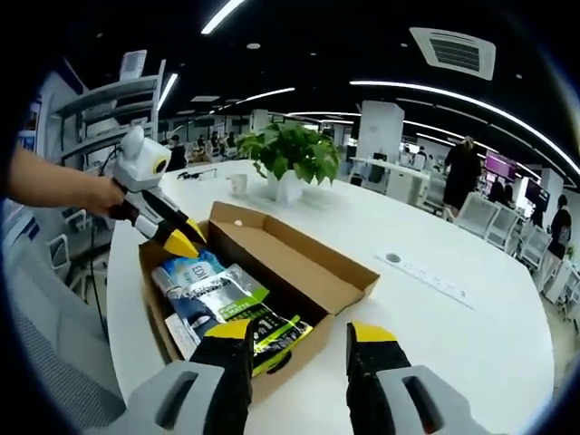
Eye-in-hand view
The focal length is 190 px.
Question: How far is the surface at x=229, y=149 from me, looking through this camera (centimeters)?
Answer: 507.6 cm.

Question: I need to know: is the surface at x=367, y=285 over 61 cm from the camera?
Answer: No.

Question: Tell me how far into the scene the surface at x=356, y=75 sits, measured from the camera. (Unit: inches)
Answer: 117.9 in.

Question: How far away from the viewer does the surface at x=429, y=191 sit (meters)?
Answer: 2.424 m.

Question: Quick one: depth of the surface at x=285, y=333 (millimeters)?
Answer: 187 mm.

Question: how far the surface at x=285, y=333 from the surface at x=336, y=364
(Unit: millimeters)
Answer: 93 mm.

